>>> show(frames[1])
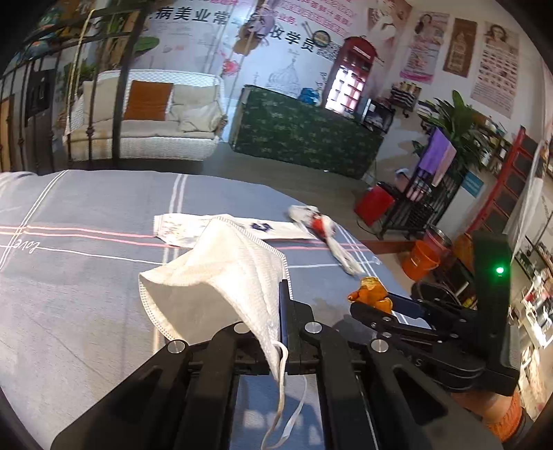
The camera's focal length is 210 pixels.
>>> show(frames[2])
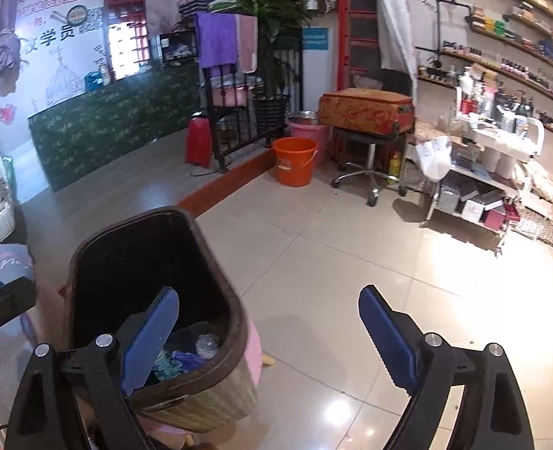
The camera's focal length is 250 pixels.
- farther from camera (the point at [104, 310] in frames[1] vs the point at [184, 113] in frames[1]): the point at [184, 113] in frames[1]
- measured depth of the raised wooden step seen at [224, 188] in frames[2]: 151 centimetres
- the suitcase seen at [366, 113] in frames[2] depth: 114 centimetres
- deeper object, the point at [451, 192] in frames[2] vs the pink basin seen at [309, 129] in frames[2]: the pink basin seen at [309, 129] in frames[2]
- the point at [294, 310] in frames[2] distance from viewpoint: 90 centimetres
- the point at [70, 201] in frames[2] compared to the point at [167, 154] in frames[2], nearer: the point at [70, 201] in frames[2]
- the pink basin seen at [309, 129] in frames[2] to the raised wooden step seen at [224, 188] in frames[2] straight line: 71 centimetres
